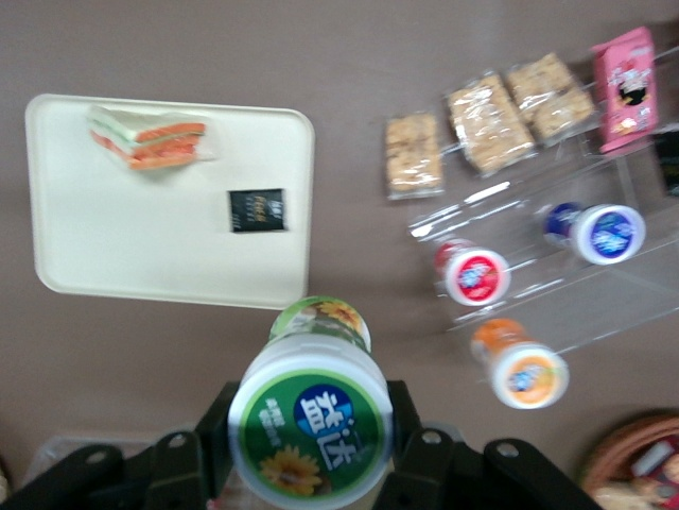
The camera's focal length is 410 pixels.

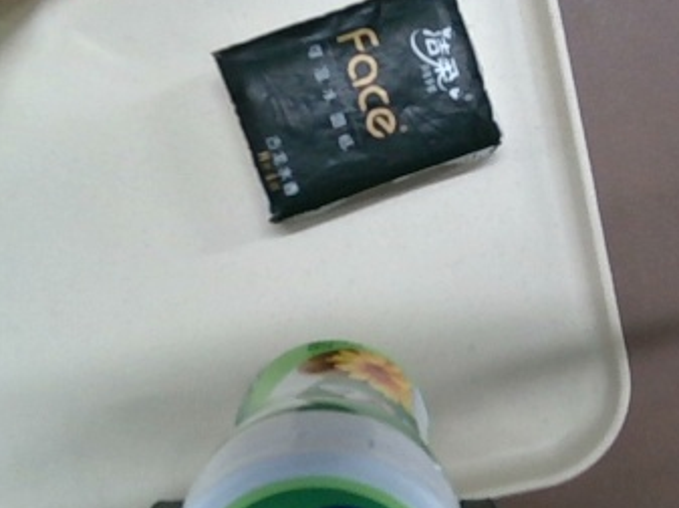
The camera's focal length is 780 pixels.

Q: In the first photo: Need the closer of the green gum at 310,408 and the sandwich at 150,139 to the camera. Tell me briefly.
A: The nearer one is the green gum.
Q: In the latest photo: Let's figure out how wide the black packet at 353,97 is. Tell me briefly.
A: Something like 72 mm.
